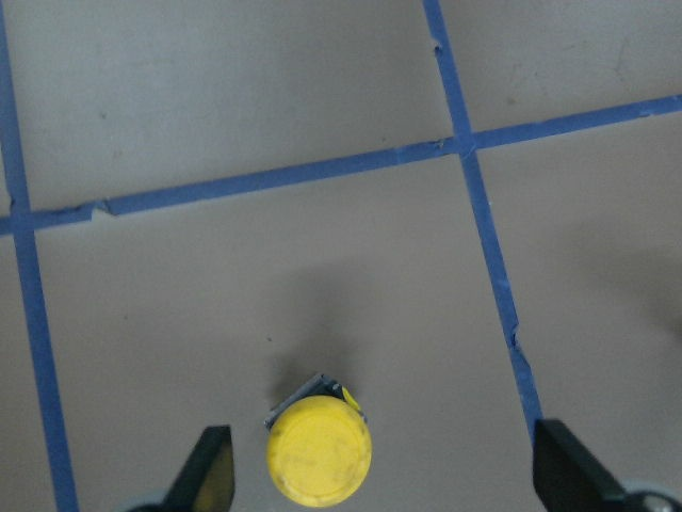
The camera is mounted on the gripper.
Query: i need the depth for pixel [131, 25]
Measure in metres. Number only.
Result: 0.271
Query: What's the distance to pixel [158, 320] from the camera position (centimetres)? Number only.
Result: 25.2
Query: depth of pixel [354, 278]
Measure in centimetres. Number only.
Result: 26.4
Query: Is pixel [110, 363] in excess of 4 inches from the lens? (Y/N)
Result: Y
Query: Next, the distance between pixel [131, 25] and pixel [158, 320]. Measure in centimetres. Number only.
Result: 16.2
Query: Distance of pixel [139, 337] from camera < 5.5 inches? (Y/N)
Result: N
